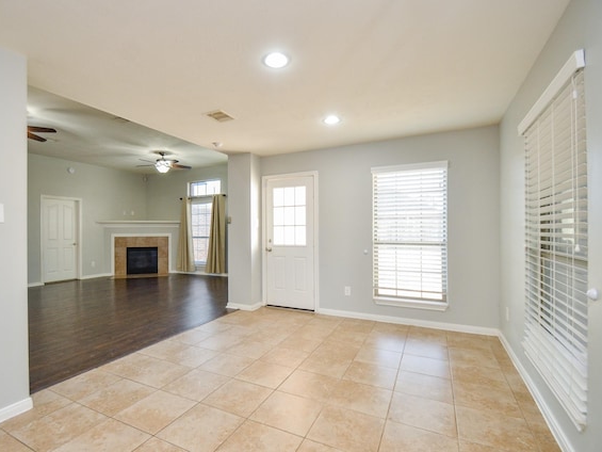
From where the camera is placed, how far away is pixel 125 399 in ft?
7.01

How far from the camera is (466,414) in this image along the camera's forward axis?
2069mm

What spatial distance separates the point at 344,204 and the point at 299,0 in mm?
2856

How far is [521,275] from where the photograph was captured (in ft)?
8.52

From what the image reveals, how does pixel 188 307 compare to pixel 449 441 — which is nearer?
pixel 449 441

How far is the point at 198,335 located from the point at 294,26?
3.14 m

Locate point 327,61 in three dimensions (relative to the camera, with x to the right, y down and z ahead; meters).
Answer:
(0.17, -1.10, 2.07)

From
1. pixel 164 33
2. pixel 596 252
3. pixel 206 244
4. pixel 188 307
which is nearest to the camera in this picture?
pixel 596 252

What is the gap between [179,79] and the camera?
224 cm

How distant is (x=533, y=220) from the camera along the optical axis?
7.64ft

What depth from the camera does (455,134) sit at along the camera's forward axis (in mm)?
3635

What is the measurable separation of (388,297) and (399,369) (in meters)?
1.35

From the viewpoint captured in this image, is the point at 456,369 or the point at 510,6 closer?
the point at 510,6

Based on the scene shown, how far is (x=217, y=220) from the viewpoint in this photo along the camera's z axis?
765 centimetres

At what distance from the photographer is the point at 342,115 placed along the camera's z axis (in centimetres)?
306

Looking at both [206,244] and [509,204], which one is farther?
[206,244]

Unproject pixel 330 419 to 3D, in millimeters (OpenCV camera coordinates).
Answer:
(185, 1232, 1975)

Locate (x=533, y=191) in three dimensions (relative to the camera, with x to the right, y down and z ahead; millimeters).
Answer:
(1655, -248, 2296)

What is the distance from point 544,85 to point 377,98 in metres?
1.12

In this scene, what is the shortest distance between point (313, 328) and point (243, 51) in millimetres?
2990

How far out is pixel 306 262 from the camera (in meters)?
4.45

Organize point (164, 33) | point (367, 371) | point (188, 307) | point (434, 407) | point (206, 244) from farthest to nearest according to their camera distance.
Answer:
1. point (206, 244)
2. point (188, 307)
3. point (367, 371)
4. point (434, 407)
5. point (164, 33)

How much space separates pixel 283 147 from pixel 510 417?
11.6 feet
